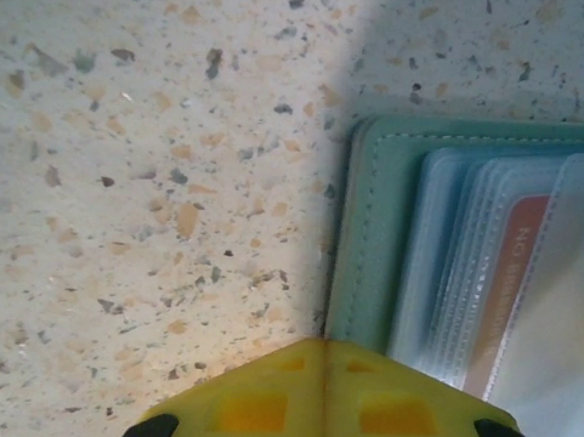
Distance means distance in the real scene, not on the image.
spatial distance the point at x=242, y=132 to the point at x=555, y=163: 55 millimeters
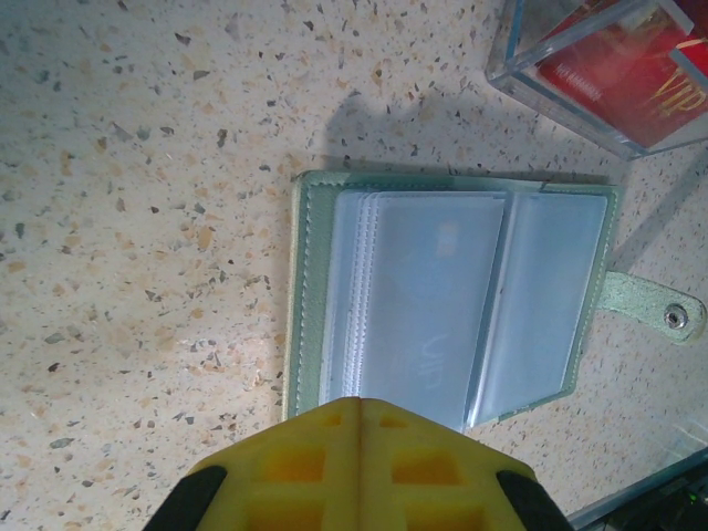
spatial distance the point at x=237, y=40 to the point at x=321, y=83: 23 millimeters
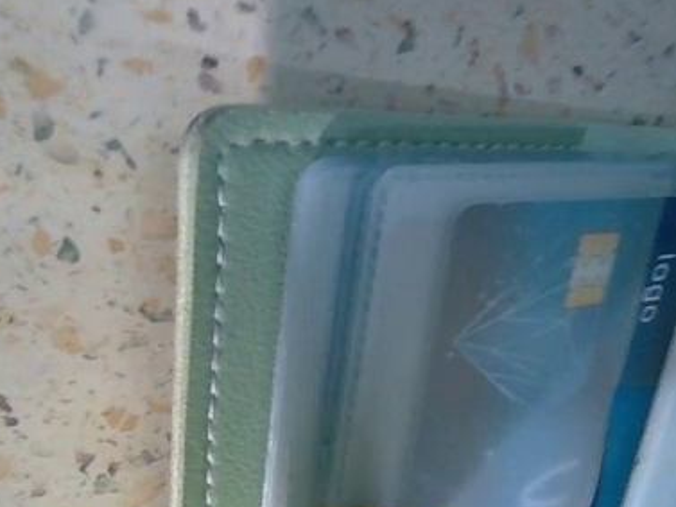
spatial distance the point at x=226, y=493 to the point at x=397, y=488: 22 millimeters
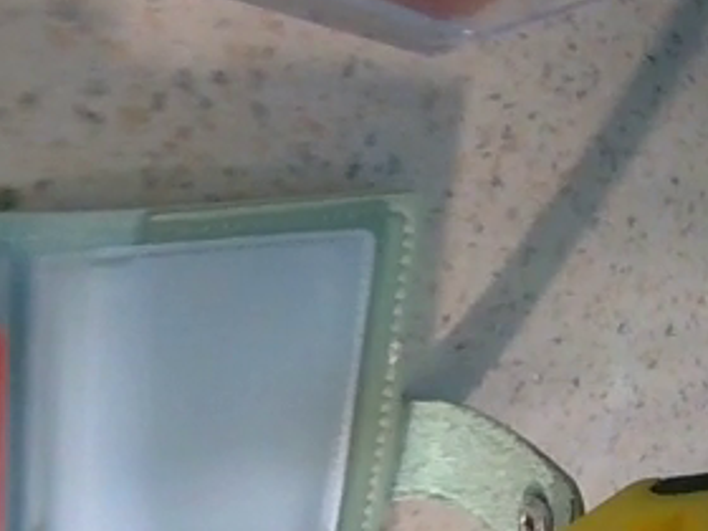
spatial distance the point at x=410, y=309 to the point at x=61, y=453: 80 millimeters
